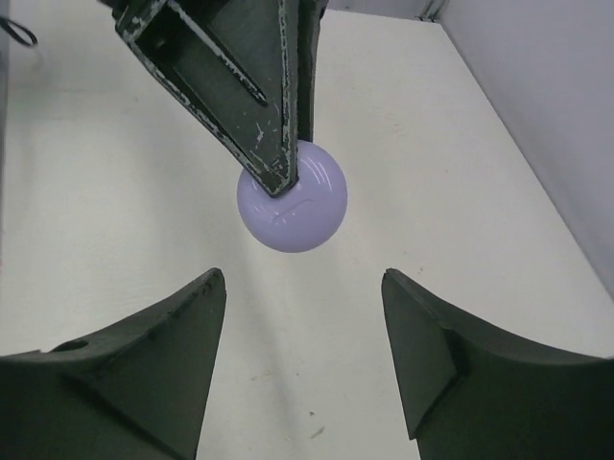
From the lens, the lavender earbud @ <294, 196> is about 6 inches away.
